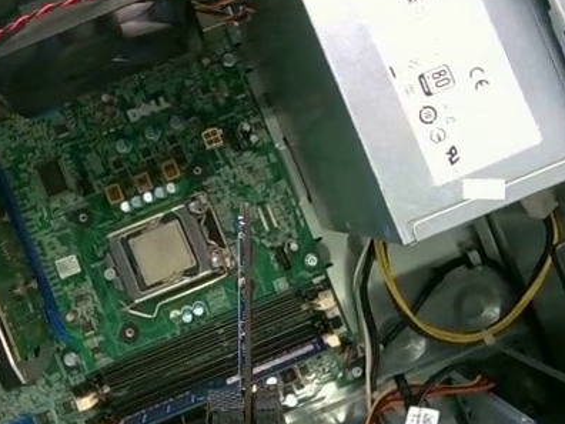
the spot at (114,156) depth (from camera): 333 millimeters
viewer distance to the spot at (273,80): 319 millimeters
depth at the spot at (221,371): 337 millimeters
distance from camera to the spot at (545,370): 325 millimeters
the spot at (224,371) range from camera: 338 millimeters
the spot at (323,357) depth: 350 millimeters
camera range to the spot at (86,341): 331 millimeters
